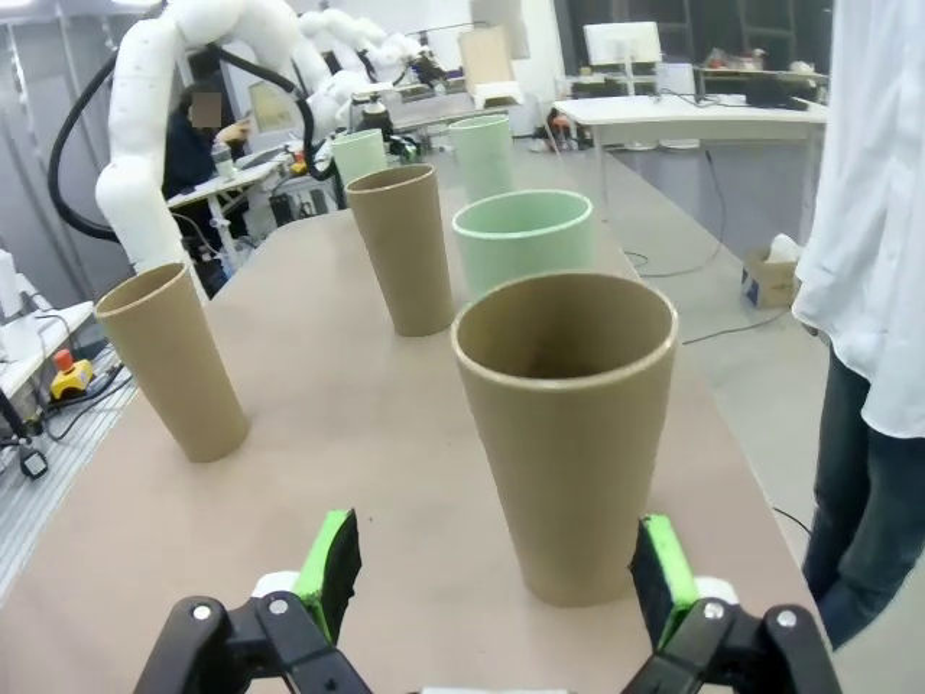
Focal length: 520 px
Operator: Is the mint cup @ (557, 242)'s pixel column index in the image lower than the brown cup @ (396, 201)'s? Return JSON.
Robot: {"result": "no"}
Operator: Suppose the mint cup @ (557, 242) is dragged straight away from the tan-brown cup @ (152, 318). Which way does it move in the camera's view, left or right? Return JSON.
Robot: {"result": "right"}
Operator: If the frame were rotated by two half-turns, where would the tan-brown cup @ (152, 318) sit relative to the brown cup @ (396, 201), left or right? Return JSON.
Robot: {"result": "left"}
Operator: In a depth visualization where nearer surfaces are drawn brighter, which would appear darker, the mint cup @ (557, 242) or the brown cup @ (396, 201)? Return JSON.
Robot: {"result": "the brown cup"}
